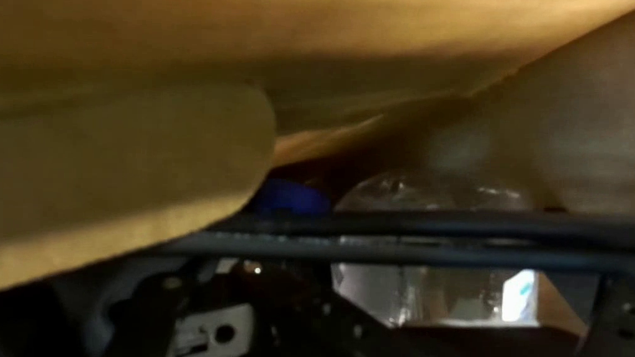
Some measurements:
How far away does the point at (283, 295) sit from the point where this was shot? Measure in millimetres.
105
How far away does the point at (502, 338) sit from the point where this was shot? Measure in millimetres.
93
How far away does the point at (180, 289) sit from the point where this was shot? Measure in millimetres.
107
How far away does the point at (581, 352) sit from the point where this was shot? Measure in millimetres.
77
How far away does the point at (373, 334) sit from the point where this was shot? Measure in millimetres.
86
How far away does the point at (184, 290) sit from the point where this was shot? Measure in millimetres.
107
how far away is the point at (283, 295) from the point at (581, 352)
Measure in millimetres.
61
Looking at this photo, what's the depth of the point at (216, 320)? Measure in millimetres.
112
